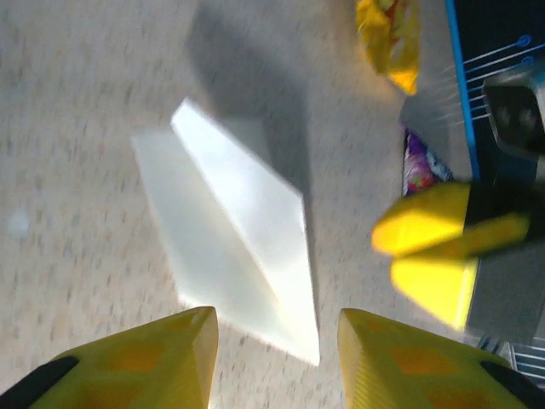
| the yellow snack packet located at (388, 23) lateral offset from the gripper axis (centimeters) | 10.2 right |
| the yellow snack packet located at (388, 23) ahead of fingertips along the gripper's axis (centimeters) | 28.4 |
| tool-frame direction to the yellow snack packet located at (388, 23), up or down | up |
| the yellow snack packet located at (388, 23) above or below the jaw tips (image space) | above |
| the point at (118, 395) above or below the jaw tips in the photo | below |
